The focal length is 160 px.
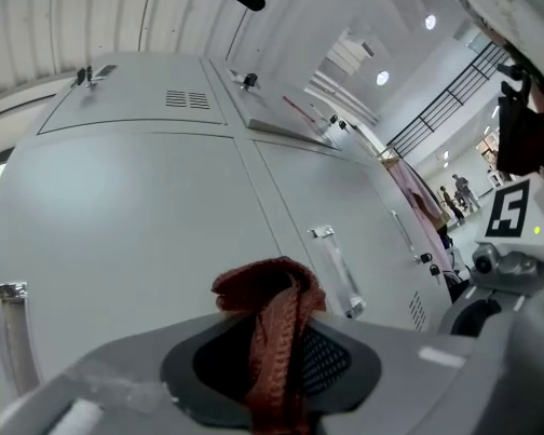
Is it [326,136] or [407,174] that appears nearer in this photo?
[326,136]

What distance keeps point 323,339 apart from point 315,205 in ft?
0.51

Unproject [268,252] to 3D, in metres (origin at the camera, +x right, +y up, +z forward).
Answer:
(-0.003, -0.029, 0.136)

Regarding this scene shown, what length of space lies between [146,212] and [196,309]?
0.266 ft

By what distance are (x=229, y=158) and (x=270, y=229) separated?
9.5 cm

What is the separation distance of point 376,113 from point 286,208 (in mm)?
6321

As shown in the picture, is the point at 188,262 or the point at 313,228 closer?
the point at 188,262

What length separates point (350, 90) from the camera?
11.972 ft

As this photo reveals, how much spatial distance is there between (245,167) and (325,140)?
245mm

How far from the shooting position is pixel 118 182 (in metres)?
0.10

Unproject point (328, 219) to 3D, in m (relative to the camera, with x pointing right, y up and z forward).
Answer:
(0.070, -0.002, 0.198)

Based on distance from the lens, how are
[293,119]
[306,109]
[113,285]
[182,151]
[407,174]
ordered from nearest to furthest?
[113,285], [182,151], [293,119], [306,109], [407,174]

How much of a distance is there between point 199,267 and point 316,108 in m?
0.61

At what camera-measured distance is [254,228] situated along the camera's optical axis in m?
0.14

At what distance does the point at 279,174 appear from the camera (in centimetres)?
19.9

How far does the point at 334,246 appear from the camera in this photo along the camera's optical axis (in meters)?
0.18

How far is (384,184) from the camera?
41.1 cm

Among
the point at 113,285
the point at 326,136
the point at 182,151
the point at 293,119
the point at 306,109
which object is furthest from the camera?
the point at 306,109

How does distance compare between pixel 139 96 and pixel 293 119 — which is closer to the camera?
pixel 139 96

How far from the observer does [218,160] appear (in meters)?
0.17

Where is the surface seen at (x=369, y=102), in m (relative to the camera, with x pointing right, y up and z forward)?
(3.044, 3.579, 4.085)

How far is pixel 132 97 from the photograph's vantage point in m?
0.16

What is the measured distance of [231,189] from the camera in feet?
0.50
